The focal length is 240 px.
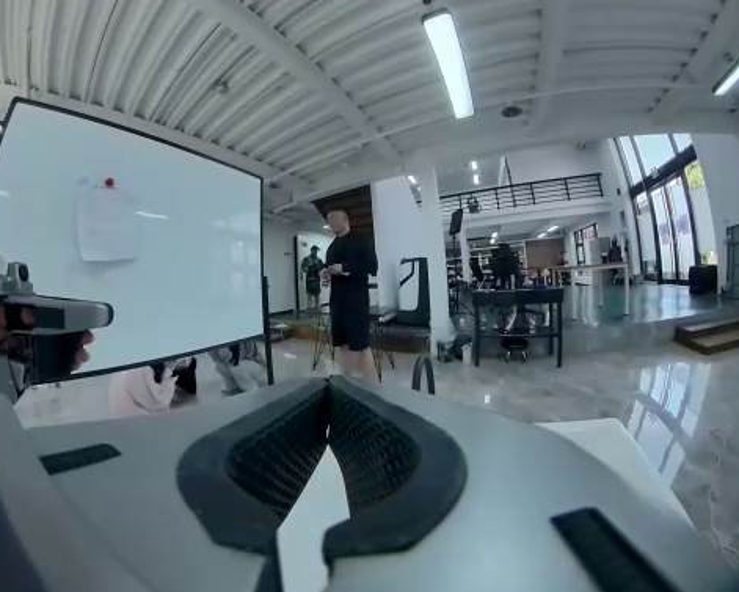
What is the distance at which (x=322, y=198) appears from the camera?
14.528ft

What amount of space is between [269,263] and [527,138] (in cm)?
513.0

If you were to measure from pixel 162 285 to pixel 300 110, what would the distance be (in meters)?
2.323

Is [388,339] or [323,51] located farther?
[388,339]

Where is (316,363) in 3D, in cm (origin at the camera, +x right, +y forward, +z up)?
(-65.4, 294.0, -86.5)

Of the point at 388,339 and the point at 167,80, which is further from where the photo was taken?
the point at 388,339

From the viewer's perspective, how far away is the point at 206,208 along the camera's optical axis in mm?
860

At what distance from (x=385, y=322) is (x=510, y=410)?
239.4 cm

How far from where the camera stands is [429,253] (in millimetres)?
3275

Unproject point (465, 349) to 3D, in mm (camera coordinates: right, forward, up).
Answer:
(1183, 2921, -668)

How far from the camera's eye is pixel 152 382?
3.833ft

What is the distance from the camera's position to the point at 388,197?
3.968 meters

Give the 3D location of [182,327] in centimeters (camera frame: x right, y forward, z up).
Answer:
(-74.3, 78.9, -15.2)

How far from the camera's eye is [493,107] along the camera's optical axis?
2.139 m

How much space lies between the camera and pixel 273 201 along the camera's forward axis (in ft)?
13.799

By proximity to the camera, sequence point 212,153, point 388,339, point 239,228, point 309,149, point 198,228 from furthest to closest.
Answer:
point 388,339
point 309,149
point 212,153
point 239,228
point 198,228

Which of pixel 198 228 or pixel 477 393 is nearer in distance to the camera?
pixel 198 228

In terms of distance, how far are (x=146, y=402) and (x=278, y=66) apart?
276.7cm

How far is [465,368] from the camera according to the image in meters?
2.773

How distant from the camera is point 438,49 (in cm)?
108.1

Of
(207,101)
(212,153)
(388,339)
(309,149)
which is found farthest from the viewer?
(388,339)

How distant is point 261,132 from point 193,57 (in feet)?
4.200

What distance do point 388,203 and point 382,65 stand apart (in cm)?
249.5
